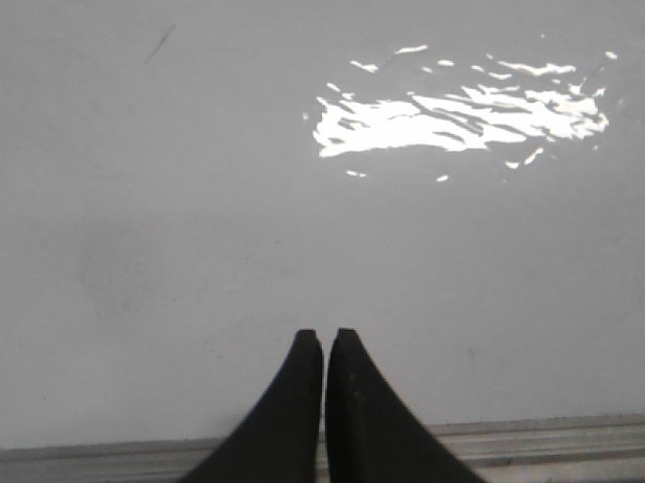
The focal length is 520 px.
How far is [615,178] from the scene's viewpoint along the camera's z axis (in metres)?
0.176

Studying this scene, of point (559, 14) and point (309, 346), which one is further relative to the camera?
point (559, 14)

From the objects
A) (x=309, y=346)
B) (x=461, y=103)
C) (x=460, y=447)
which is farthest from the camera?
(x=461, y=103)

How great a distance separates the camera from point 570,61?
0.184m

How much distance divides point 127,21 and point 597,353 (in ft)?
0.639

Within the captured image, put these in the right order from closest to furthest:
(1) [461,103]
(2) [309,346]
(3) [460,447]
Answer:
(2) [309,346]
(3) [460,447]
(1) [461,103]

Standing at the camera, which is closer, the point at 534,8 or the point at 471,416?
the point at 471,416

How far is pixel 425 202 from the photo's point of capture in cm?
17.5

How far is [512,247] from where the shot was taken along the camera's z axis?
17.2 cm

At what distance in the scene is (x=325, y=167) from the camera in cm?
17.7

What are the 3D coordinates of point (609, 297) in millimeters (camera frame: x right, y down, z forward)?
(93, 18, 169)

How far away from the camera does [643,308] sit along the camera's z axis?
168mm

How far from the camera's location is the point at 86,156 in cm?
17.6

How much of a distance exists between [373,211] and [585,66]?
0.094m

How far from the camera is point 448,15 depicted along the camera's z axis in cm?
18.7

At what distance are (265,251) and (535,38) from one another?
0.124 metres

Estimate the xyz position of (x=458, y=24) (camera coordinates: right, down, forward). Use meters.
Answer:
(0.050, -0.079, 0.186)

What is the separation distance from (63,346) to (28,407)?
20 millimetres

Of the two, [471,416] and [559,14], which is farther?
[559,14]

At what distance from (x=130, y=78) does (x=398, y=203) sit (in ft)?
0.339

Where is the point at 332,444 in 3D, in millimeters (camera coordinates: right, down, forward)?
(2, 38, 99)

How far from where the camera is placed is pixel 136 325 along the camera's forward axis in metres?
0.166

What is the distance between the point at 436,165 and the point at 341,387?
108mm
